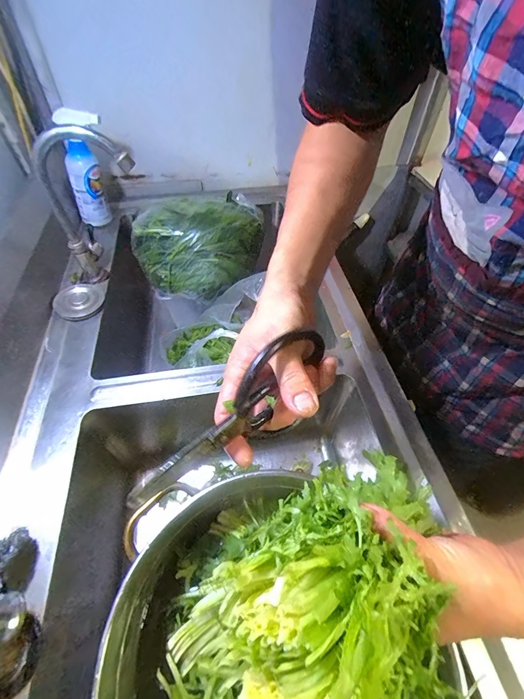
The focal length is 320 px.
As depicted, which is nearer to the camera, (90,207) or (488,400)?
(488,400)

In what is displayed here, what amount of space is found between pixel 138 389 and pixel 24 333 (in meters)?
0.202

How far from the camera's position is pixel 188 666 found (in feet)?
1.241

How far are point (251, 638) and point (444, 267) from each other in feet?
1.480

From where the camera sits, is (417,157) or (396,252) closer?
(417,157)

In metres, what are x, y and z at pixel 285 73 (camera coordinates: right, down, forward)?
(0.053, -0.629, 0.730)

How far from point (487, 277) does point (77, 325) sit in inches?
24.40

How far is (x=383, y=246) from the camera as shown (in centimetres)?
107.8

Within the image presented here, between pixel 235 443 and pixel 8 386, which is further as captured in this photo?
pixel 8 386

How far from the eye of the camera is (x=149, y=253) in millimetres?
717

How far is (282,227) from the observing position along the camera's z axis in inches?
14.01

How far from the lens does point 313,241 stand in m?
0.345

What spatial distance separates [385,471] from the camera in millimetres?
287

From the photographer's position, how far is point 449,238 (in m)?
0.390

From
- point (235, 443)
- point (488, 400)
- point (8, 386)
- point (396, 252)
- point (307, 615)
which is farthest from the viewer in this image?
point (396, 252)

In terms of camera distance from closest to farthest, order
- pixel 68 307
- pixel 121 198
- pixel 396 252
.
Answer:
pixel 68 307 → pixel 121 198 → pixel 396 252

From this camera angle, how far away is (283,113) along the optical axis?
77.7 cm

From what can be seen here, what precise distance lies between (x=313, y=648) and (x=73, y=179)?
0.823 m

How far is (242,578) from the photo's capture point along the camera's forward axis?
8.09 inches

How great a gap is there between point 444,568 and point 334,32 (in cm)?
46.4

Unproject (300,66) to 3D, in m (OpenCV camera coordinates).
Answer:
(0.089, -0.658, 0.744)

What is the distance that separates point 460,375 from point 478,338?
0.214ft

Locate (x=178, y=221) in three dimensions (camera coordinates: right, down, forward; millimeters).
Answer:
(-181, -276, 692)
